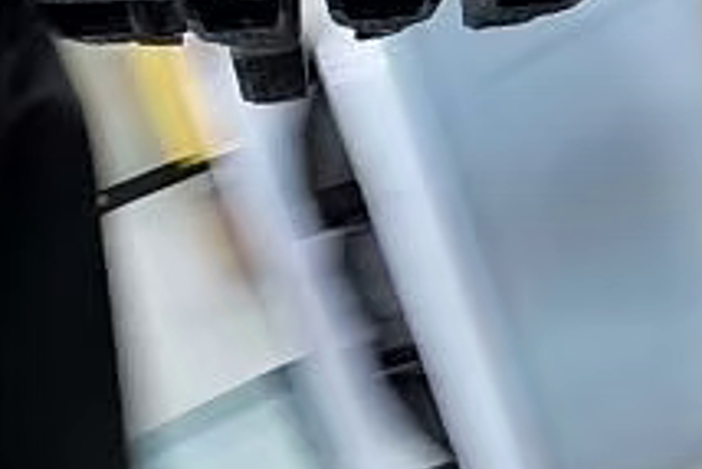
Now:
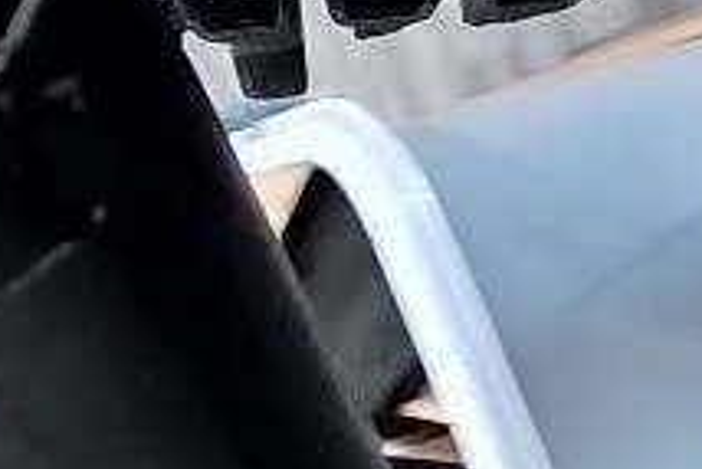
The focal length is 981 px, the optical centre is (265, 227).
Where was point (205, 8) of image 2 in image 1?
on the gripper
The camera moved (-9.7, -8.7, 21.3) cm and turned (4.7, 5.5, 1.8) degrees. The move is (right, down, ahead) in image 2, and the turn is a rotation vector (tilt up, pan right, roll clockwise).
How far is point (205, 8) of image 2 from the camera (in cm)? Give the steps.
Match in image 1: it moves with the camera, so can't triangulate
Estimated depth ≈ 11.1 cm
